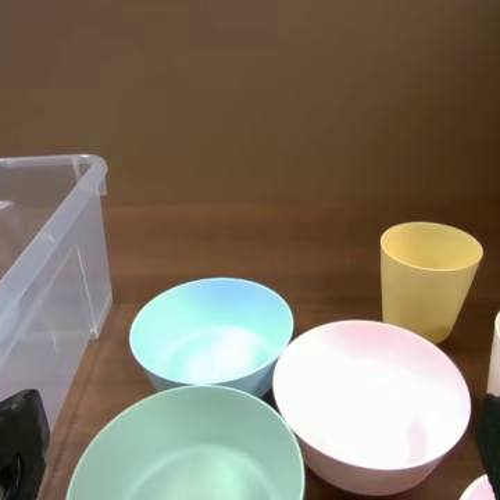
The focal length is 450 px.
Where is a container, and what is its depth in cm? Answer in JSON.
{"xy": [199, 445], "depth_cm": 28.8}
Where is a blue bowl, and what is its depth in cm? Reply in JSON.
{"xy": [211, 331], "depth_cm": 39.0}
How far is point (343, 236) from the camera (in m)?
0.550
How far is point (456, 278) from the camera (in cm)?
33.0
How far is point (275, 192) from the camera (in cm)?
62.6
